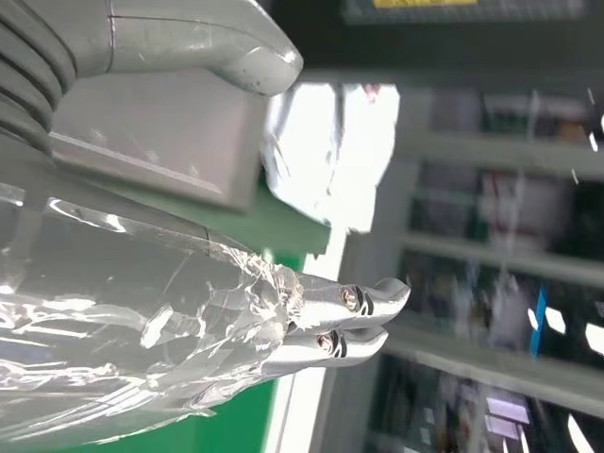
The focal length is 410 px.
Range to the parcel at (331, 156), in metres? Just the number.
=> 0.549
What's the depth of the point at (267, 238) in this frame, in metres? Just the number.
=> 0.566
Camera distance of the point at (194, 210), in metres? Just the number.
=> 0.400
